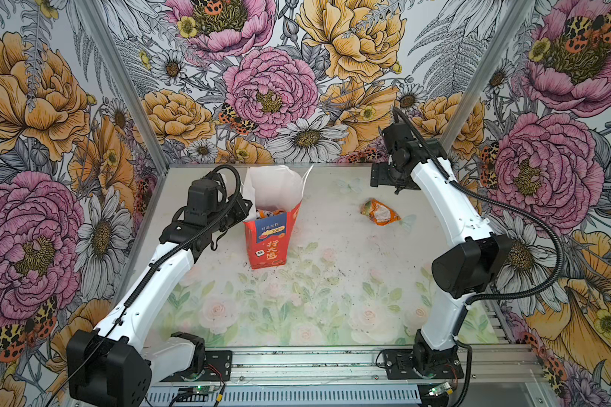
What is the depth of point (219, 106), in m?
1.058
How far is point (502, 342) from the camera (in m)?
0.818
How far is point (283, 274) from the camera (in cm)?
92.3
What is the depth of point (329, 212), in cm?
109.1
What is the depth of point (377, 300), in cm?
87.2
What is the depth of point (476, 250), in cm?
47.7
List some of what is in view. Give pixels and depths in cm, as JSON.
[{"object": "green circuit board", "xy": [200, 390], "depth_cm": 71.9}, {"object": "small circuit board", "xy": [435, 391], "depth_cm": 72.5}]
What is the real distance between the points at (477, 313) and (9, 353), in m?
1.167
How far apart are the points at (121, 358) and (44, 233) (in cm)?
45.8
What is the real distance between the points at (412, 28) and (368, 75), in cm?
17.8
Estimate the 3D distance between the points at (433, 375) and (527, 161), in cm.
63.0
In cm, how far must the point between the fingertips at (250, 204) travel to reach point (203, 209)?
21.7
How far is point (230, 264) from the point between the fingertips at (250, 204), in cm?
26.8
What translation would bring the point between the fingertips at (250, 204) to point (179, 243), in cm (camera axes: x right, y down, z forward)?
-9.9, 6.1, -26.6
